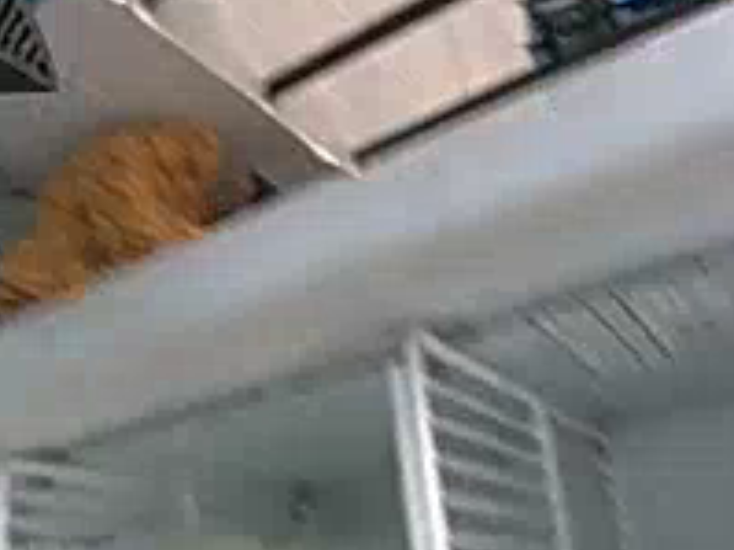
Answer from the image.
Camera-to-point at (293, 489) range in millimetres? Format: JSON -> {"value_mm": 686}
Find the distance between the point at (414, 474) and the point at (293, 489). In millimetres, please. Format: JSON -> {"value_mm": 391}
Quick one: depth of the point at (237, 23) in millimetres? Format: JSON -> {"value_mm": 1380}
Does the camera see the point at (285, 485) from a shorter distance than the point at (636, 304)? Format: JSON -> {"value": false}
